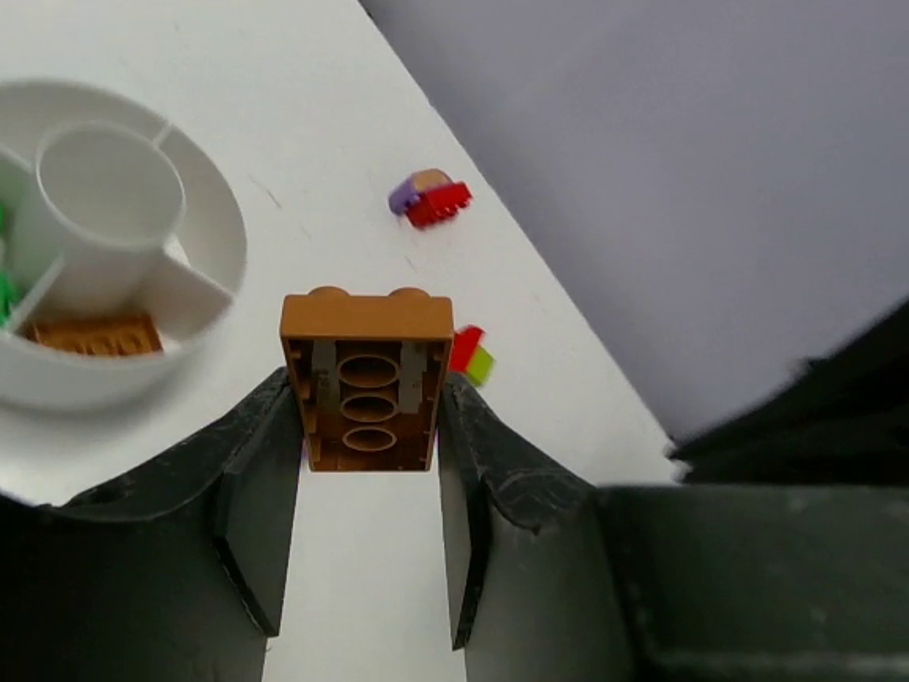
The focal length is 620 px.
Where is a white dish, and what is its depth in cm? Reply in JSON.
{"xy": [0, 144], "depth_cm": 29.4}
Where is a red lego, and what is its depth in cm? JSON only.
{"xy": [438, 205], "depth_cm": 55.9}
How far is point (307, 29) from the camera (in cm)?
59.9
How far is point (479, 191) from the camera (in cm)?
66.5
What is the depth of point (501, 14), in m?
0.657
